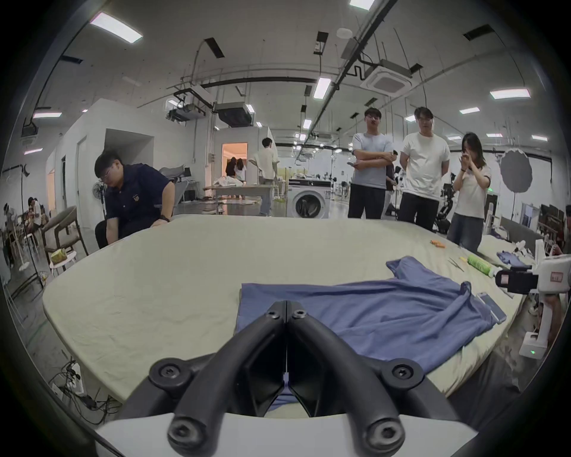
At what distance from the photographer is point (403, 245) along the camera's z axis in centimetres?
71.6

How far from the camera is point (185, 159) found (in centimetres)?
553.0

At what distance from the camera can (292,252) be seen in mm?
638

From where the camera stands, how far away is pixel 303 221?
1.097 metres

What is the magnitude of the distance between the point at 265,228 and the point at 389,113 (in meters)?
8.491

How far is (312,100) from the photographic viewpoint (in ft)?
22.320

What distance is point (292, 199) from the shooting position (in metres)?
2.248

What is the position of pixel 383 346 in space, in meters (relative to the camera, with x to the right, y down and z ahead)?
(0.182, 0.219, 0.229)

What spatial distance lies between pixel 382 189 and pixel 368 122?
74.6 cm

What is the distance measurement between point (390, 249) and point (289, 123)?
9.241m

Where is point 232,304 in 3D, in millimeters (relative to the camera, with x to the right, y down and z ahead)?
(-124, 173, 350)

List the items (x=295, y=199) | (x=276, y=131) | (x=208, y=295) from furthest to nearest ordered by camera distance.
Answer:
(x=276, y=131), (x=295, y=199), (x=208, y=295)

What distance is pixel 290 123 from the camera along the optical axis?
25.945ft

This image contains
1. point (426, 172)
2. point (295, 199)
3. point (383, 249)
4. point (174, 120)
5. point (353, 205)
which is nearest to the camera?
point (383, 249)

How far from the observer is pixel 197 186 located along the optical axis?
19.991 feet

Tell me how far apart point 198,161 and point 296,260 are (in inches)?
275.76

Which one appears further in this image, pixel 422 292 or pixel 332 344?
pixel 422 292

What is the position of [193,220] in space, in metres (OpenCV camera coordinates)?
(-0.614, -0.059, 1.011)

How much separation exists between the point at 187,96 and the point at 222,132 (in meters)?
2.301

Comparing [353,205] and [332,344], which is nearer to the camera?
[332,344]

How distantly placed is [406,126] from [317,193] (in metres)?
7.042

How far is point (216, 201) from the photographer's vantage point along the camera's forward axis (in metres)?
2.349

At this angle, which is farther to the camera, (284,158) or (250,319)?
(284,158)
